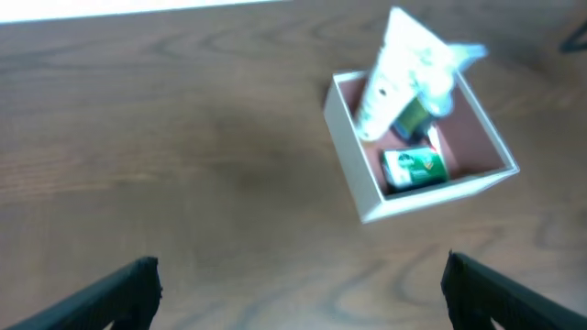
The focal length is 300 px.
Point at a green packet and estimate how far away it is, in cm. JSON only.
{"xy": [415, 169], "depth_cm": 43.1}
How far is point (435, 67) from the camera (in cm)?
30.4
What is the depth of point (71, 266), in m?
0.368
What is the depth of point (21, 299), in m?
0.349
